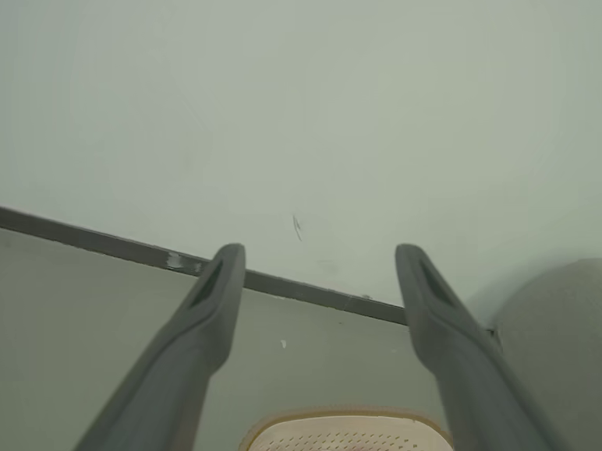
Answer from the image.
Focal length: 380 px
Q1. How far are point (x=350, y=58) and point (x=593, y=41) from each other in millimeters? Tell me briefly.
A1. approx 330 mm

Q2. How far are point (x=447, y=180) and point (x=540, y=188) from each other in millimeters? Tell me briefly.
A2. approx 162 mm

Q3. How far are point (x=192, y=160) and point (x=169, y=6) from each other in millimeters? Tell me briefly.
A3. approx 218 mm

